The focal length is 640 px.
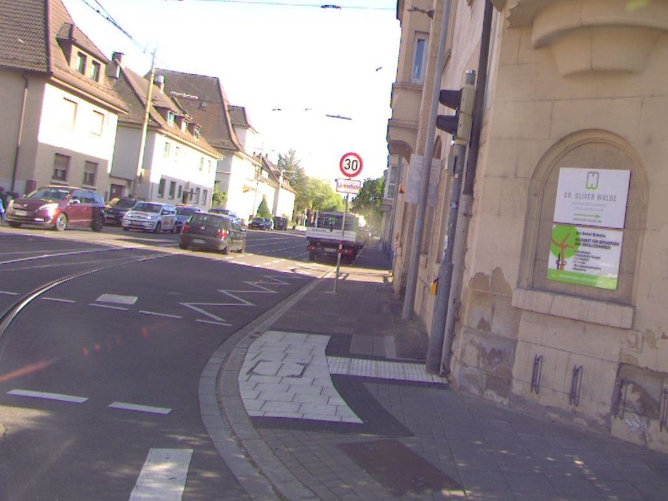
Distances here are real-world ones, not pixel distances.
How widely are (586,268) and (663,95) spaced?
5.20ft

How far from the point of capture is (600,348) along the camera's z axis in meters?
5.29

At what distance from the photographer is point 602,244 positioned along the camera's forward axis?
5453 mm

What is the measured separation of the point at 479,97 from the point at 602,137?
168 centimetres

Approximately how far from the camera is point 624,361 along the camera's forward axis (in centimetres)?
511

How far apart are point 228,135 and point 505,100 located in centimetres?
7444

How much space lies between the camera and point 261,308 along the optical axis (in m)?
11.6

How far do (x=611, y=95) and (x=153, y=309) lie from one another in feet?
22.9

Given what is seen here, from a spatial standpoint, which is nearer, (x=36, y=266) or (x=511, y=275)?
(x=511, y=275)

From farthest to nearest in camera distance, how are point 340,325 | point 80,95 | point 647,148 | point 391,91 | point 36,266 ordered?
point 80,95 > point 391,91 > point 36,266 > point 340,325 > point 647,148

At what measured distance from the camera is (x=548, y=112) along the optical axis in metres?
5.78

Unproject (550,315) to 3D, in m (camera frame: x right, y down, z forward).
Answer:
(1.98, 0.58, 5.65)

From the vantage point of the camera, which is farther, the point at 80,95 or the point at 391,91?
the point at 80,95

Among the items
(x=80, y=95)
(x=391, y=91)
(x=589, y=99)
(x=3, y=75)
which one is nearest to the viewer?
(x=589, y=99)

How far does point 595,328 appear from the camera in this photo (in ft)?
17.5

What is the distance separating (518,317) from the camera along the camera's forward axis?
19.4 ft

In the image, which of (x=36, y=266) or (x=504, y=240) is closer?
(x=504, y=240)

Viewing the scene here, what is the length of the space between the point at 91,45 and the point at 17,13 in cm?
397

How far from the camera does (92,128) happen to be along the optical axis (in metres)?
41.2

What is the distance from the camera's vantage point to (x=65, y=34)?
37832 mm

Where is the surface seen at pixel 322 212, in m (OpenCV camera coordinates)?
(-0.42, -1.76, 31.34)

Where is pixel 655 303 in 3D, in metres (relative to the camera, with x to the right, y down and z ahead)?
(2.65, 0.42, 4.98)

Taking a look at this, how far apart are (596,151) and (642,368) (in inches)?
75.0
